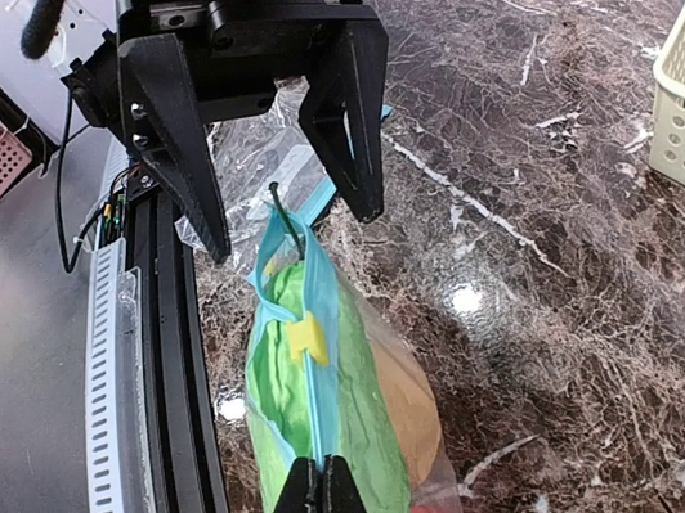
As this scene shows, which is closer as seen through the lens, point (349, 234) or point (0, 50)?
point (349, 234)

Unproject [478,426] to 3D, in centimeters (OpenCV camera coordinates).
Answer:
(7.3, 9.0, 21.7)

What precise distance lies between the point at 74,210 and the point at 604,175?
572mm

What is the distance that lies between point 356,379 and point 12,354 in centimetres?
46.3

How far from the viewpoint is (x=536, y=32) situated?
37.3 cm

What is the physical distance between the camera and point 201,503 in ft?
0.787

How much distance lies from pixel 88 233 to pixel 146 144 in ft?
1.181

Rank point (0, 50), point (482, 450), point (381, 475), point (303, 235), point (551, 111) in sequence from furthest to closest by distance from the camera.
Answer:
point (0, 50) → point (551, 111) → point (482, 450) → point (303, 235) → point (381, 475)

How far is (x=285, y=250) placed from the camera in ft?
0.543

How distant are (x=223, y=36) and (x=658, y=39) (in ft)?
1.341

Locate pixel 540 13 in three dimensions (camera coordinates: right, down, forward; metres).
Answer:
(0.212, -0.255, 0.387)

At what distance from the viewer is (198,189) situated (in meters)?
0.133

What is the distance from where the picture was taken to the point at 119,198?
457 mm

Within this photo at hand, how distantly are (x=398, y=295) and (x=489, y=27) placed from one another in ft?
1.023

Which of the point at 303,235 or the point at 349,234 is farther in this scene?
the point at 349,234

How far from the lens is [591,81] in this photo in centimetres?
31.4

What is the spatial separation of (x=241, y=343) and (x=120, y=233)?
0.221 metres

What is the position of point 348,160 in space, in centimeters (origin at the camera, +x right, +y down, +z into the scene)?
(0.3, -3.9, 17.8)

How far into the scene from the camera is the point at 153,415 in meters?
0.286

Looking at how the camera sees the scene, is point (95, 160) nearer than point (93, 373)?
No

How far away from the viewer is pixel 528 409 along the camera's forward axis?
0.211m

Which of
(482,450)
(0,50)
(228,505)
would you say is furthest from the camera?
(0,50)

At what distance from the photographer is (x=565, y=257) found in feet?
0.815
